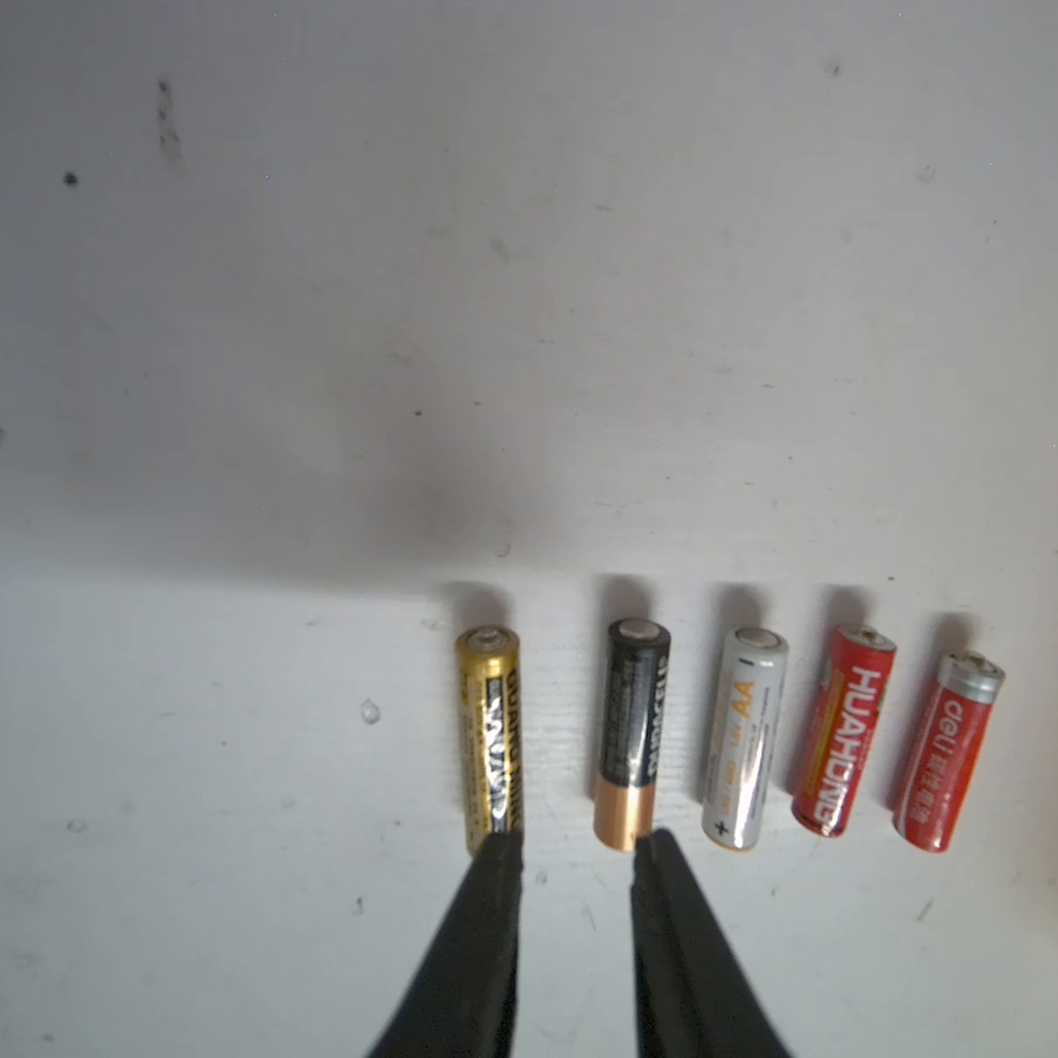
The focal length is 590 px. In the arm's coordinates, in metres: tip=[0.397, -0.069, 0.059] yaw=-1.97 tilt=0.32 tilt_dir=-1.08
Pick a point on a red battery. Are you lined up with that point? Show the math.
Red battery: at (858, 651)
Where the gripper would land: (545, 710)
Gap right in the image ≈ 0.070 m
Gap up in the image ≈ 0.012 m
Image right, in the arm's axes = (cos(yaw), sin(yaw)) = (cos(-1.97), sin(-1.97)) = (-0.389, -0.921)
Image up, in the arm's axes = (-sin(yaw), cos(yaw)) = (0.921, -0.389)
Move = gap right × image right + gap up × image up = 0.070 × (-0.389, -0.921) + 0.012 × (0.921, -0.389) = (-0.016, -0.069) m
New position = tip + move = (0.397, -0.069) + (-0.016, -0.069) = (0.381, -0.138) m
Length of the move = √((-0.016)² + (-0.069)²) = 0.071 m
Lined up (within 0.02 m)? 0.071 ≥ 0.02, so no
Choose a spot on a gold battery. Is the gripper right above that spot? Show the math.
Gold battery: at (488, 648)
Where the gripper would land: (545, 710)
Gap right in the image ≈ -0.013 m
Gap up in the image ≈ 0.020 m
Image right, in the arm's axes = (cos(yaw), sin(yaw)) = (cos(-1.97), sin(-1.97)) = (-0.389, -0.921)
Image up, in the arm's axes = (-sin(yaw), cos(yaw)) = (0.921, -0.389)
Move = gap right × image right + gap up × image up = -0.013 × (-0.389, -0.921) + 0.020 × (0.921, -0.389) = (0.023, 0.004) m
New position = tip + move = (0.397, -0.069) + (0.023, 0.004) = (0.420, -0.065) m
Length of the move = √(0.023² + 0.004²) = 0.023 m
Lined up (within 0.02 m)? 0.023 ≥ 0.02, so no
